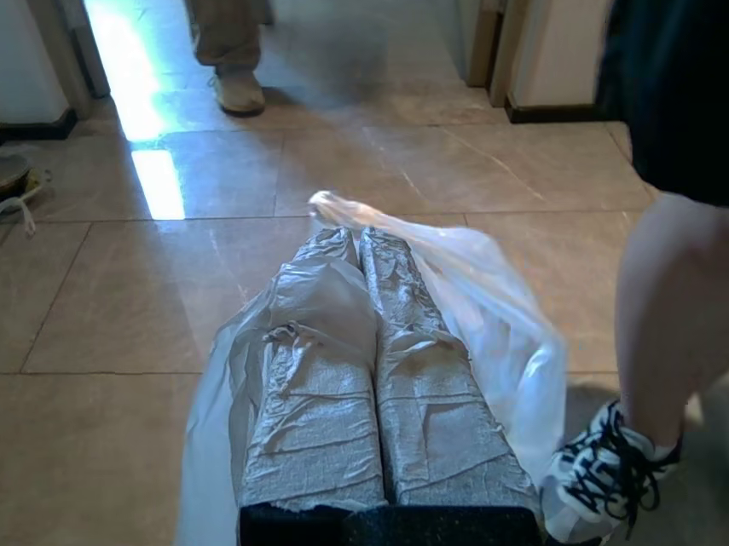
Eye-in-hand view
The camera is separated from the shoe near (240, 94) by 1.5 m.
